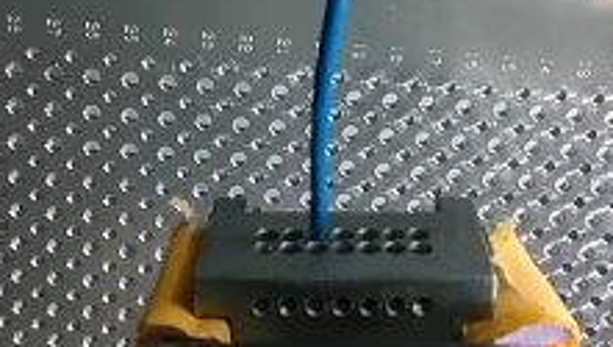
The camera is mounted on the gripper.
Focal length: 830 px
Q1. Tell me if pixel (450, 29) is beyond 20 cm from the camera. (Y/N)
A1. Y

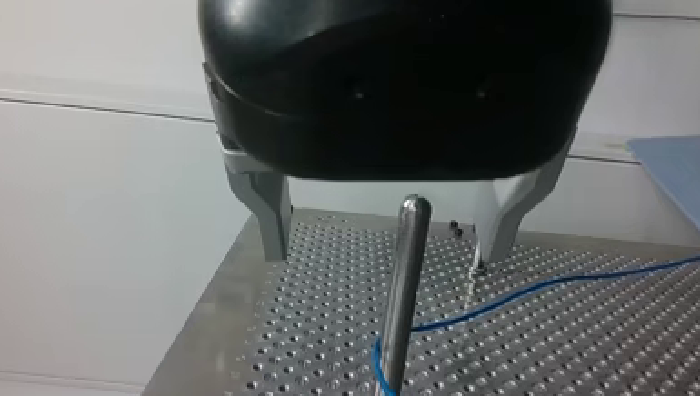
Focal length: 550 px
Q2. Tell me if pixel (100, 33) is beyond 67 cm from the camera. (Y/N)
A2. Y

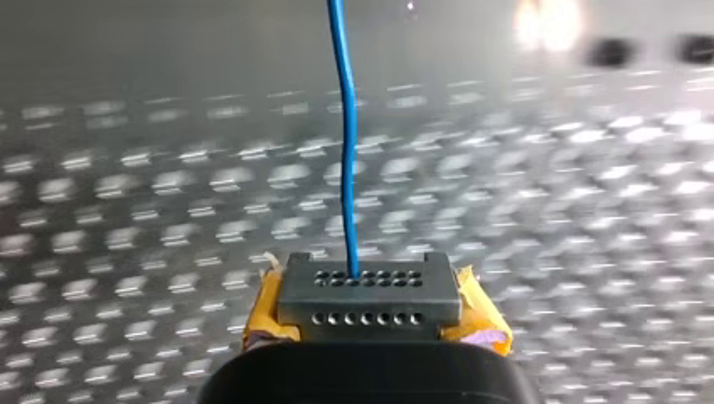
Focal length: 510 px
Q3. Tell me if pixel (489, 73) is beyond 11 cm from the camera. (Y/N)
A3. Y

